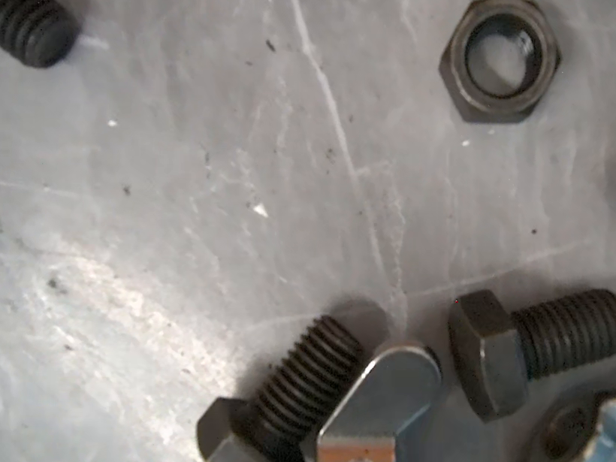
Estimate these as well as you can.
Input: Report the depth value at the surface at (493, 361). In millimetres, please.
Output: 86 millimetres.
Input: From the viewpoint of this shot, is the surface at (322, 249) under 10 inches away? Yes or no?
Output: Yes.
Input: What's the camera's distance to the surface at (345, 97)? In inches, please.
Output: 4.3 inches.
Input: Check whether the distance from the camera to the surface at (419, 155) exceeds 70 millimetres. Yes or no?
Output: Yes.
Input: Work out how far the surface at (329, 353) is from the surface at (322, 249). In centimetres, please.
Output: 2.2 centimetres.
